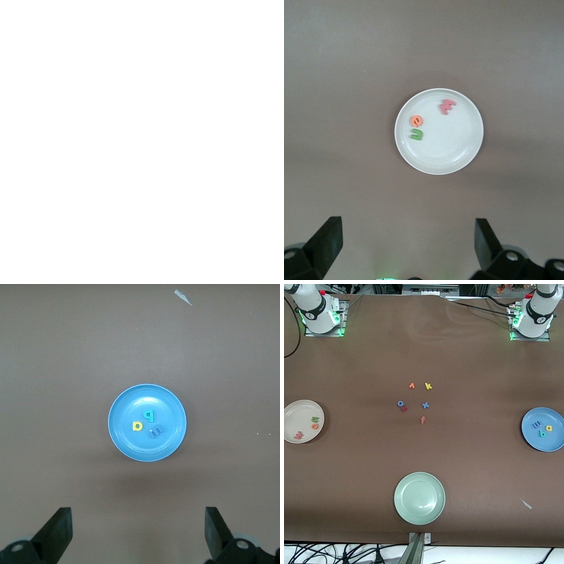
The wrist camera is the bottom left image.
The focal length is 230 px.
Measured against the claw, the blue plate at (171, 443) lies right.
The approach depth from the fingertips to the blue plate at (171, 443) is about 0.42 meters.
